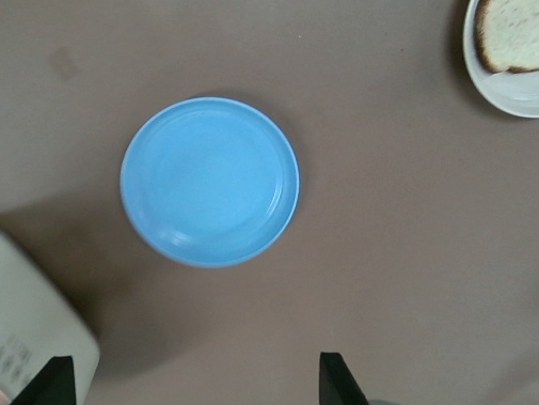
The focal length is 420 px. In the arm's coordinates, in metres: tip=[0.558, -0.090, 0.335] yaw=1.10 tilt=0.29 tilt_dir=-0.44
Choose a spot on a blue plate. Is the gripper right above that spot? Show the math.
Blue plate: at (209, 172)
Going straight down, the gripper lands at: (213, 155)
Gap right in the image ≈ -0.004 m
Gap up in the image ≈ -0.020 m
Image right, in the arm's axes = (cos(yaw), sin(yaw)) = (cos(1.10), sin(1.10)) = (0.454, 0.891)
Image up, in the arm's axes = (-sin(yaw), cos(yaw)) = (-0.891, 0.454)
Move = gap right * image right + gap up * image up = -0.004 * (0.454, 0.891) + (-0.020) * (-0.891, 0.454) = (0.016, -0.013) m
New position = tip + move = (0.558, -0.090) + (0.016, -0.013) = (0.574, -0.103) m
Length of the move = sqrt(0.016^2 + (-0.013)^2) = 0.021 m
Lined up (within 0.02 m)? 0.021 >= 0.02, so no
